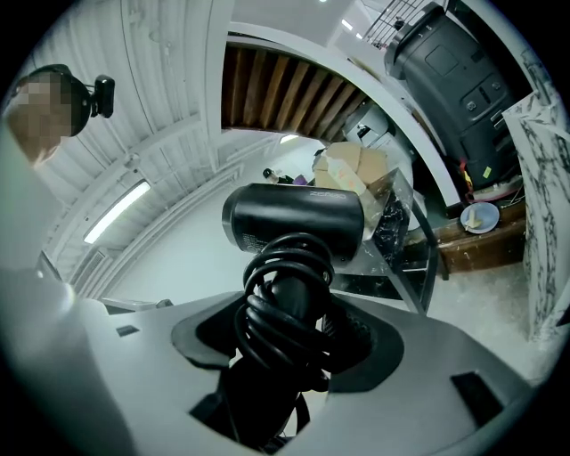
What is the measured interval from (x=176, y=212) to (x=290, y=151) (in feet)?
11.089

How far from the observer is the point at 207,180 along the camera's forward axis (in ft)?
8.464

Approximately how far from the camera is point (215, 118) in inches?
55.16

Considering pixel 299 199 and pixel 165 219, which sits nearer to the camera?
pixel 299 199

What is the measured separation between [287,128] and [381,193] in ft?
8.002

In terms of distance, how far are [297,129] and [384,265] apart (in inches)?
104.79

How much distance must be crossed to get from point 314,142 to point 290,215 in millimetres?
4895

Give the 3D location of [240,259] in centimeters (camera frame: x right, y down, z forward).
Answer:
(-90.0, 66.0, 259.8)

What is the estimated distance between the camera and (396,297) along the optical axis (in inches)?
21.01

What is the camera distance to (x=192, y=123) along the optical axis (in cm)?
128.6

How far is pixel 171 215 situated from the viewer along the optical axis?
203.0 centimetres

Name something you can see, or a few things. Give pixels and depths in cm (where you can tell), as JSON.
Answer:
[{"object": "black hair dryer", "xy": [294, 223], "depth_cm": 10.8}, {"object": "black cord", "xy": [278, 320]}]

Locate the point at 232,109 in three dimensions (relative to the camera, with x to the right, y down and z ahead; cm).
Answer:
(-74.2, -168.9, 149.4)

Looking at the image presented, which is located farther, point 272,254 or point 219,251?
point 219,251

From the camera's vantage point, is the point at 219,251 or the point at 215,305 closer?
the point at 215,305

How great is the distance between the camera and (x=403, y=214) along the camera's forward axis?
40.5 cm

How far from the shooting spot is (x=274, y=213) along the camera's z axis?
0.110 m

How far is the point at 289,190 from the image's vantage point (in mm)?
117
